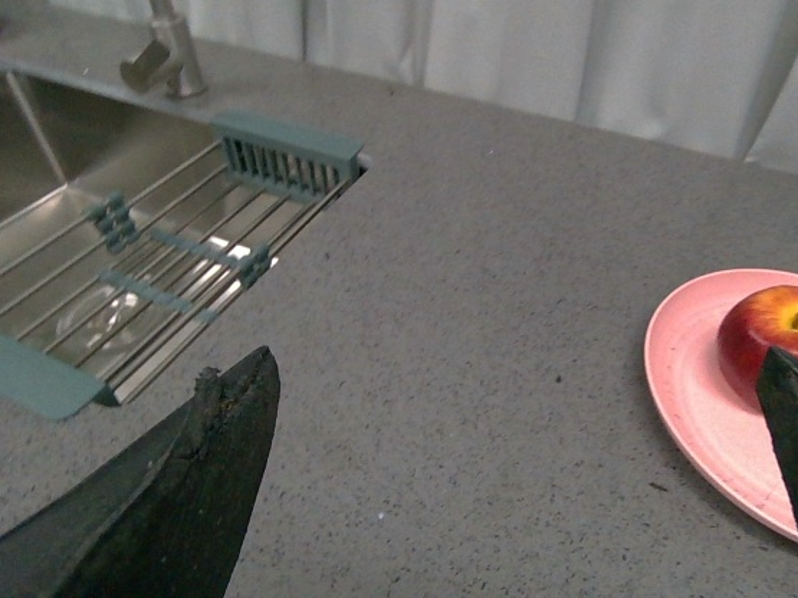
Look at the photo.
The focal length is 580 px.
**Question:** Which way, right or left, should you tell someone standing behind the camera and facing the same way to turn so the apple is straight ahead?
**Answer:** right

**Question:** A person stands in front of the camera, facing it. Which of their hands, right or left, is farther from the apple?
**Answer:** right

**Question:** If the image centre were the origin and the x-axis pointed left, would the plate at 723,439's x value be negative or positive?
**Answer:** negative

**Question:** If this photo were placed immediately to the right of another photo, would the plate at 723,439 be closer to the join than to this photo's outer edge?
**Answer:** no

